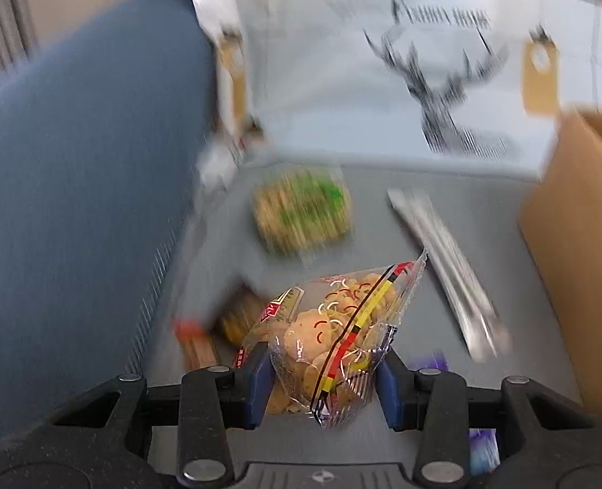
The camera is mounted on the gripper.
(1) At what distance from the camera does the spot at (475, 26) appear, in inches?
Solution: About 17.1 in
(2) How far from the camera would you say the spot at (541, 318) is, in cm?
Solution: About 27.3 cm
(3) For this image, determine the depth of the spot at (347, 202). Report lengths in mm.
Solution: About 328 mm
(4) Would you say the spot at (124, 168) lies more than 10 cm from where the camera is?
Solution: Yes
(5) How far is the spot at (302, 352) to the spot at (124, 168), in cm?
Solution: About 17.5 cm
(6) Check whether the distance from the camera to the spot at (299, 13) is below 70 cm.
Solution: Yes
